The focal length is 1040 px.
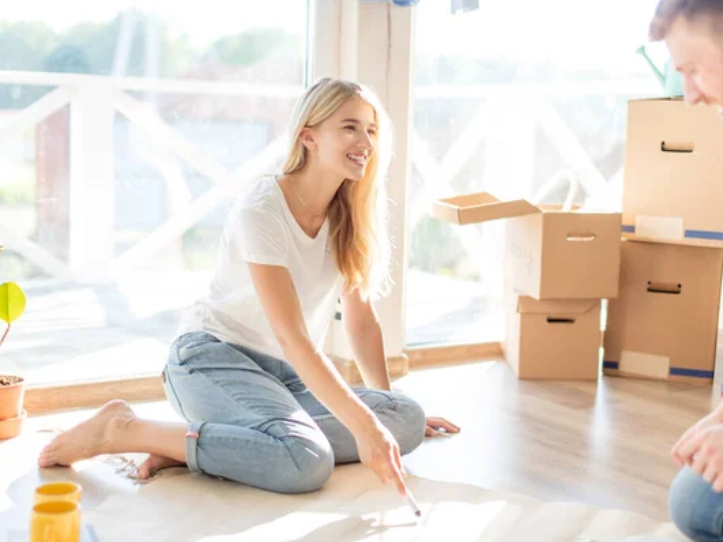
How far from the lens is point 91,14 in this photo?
260 cm

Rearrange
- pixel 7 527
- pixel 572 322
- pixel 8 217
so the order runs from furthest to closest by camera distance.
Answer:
pixel 572 322
pixel 8 217
pixel 7 527

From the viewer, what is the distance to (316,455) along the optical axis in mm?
1965

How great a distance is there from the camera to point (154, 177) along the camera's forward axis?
2.80 metres

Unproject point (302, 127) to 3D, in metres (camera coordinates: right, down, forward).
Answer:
(-0.12, -0.30, 2.15)

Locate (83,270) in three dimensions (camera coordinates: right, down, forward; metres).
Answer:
(-0.74, 0.00, 2.73)

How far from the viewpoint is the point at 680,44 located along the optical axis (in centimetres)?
136

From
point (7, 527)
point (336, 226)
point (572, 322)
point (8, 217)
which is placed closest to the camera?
point (7, 527)

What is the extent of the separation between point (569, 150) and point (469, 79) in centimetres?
62

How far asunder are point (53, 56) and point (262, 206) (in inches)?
33.4

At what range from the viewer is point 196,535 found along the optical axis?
1756 millimetres

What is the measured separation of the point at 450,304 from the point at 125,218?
117cm

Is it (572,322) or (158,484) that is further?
(572,322)

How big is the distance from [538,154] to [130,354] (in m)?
1.61

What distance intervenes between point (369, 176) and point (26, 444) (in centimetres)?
95

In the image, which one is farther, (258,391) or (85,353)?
(85,353)

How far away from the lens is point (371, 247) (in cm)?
222

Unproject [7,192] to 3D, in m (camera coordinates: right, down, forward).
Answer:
(-0.89, -0.20, 2.58)

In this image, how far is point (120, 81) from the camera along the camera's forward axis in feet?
8.81

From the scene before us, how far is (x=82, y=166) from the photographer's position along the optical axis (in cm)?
267

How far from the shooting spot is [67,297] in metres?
2.72

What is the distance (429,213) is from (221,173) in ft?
2.06
